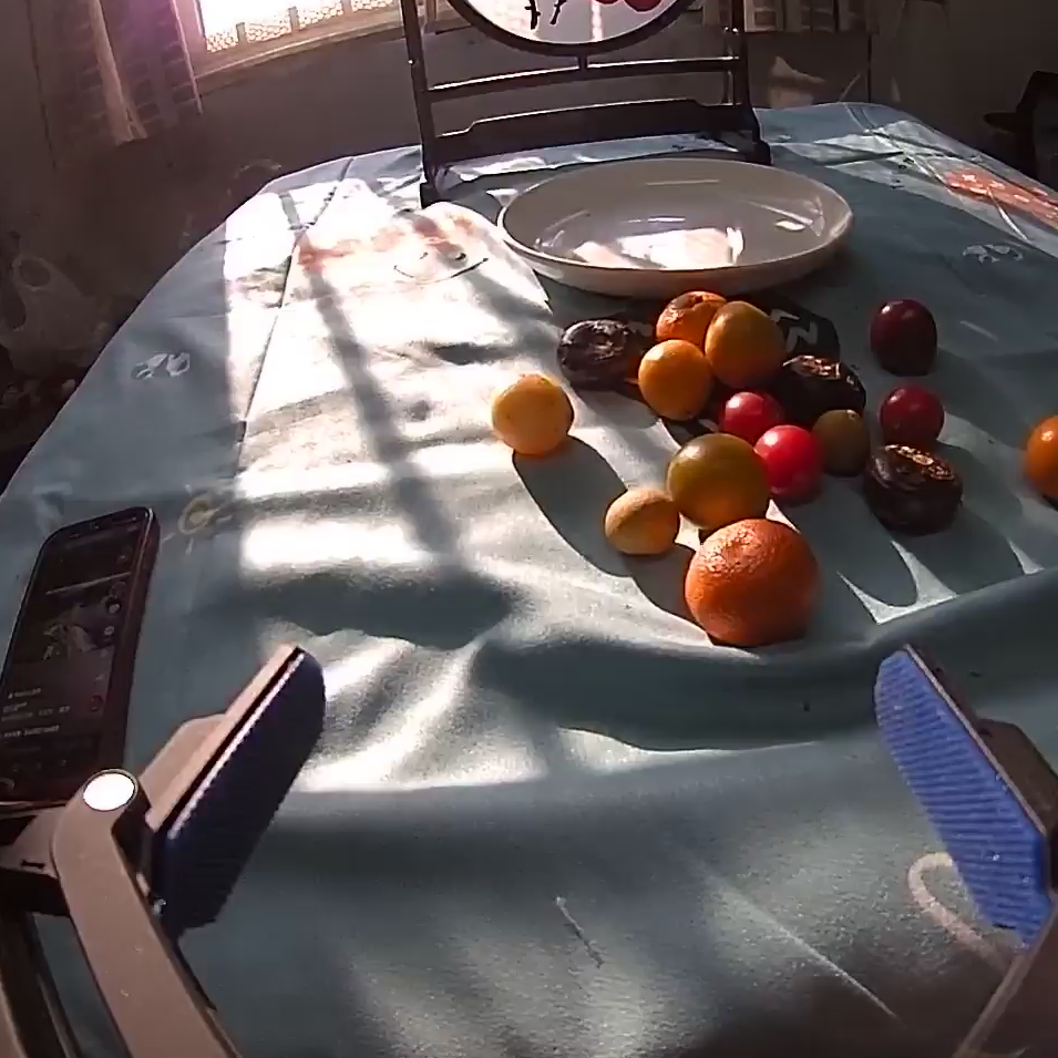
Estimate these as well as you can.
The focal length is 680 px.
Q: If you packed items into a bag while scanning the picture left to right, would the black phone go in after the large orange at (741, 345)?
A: no
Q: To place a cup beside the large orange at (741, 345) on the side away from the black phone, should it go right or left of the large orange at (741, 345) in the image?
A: right
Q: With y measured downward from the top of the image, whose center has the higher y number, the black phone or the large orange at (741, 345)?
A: the black phone
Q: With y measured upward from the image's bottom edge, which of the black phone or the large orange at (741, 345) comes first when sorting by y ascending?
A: the black phone
